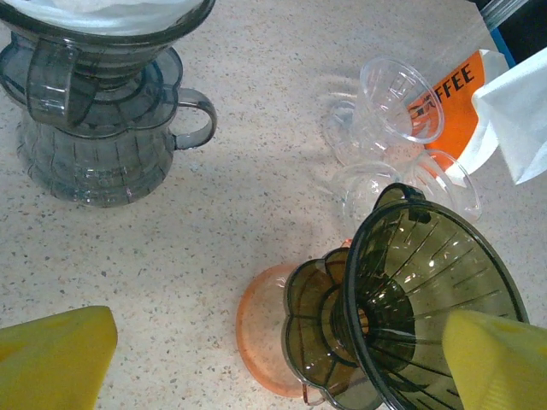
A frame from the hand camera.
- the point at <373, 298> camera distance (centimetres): 20.5
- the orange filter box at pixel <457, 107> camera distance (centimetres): 40.2
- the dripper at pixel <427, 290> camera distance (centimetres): 19.3
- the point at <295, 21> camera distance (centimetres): 44.4
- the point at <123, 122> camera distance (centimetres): 18.7
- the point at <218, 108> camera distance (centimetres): 34.2
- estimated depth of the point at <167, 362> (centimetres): 23.9
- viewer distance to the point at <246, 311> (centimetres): 27.4
